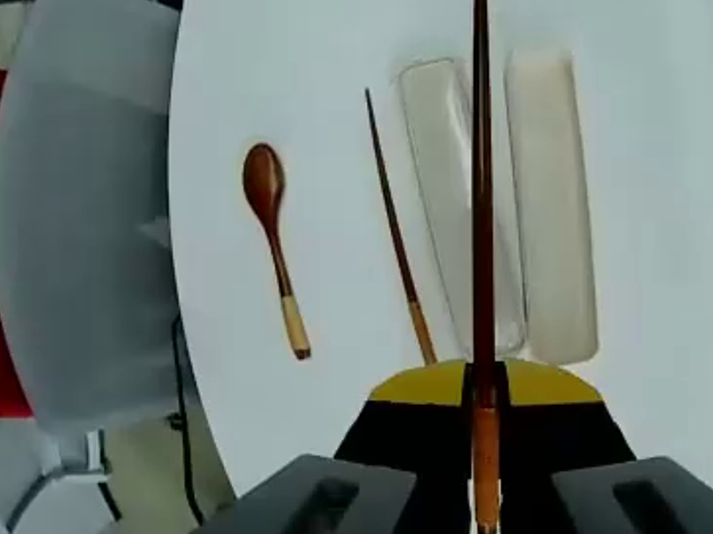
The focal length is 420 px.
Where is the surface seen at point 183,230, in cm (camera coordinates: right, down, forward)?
(-17.4, -2.7, 39.0)

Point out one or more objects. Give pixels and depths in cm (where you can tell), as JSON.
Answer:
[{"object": "chopstick", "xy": [478, 167]}, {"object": "lid", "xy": [550, 201], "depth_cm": 27.4}, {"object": "case tray", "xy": [437, 179], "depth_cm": 30.9}]

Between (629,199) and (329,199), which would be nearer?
(629,199)

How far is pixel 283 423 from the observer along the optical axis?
1.246ft

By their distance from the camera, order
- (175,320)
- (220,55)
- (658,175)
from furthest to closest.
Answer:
(175,320) > (220,55) > (658,175)

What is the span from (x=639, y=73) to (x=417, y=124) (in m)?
0.191

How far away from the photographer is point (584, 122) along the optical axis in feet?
0.887

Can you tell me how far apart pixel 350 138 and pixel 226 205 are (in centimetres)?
13.3

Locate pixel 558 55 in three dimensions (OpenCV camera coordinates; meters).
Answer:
(0.147, -0.157, 0.254)

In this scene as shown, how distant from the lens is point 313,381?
0.363 m

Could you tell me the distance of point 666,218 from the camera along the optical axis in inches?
10.21

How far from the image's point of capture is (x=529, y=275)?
0.287 meters

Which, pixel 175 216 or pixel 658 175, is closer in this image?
pixel 658 175

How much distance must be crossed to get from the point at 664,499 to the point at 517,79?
0.301 metres

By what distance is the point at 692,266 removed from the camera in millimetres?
257

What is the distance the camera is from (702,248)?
25.2cm

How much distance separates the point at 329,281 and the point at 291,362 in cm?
8.5

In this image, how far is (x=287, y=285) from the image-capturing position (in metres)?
0.355
